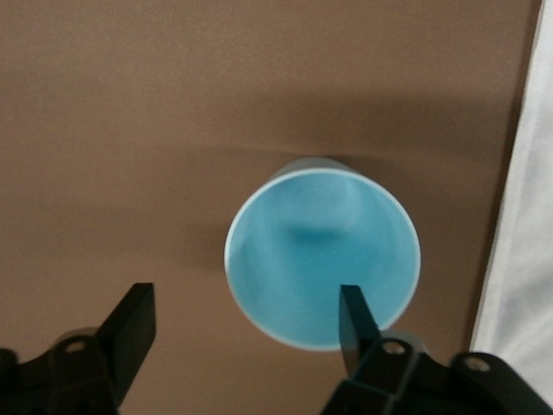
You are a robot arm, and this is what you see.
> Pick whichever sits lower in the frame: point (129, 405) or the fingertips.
Point (129, 405) is lower in the frame.
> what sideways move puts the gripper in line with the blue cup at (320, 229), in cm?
The TCP must translate sideways to align with the blue cup at (320, 229), by 3.8 cm right.
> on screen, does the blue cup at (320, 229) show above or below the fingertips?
The blue cup at (320, 229) appears above the fingertips in the picture.
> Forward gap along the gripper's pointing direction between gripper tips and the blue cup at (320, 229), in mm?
Ignoring sideways offset, the blue cup at (320, 229) is ahead of the fingertips along the gripper's pointing direction by 84 mm.
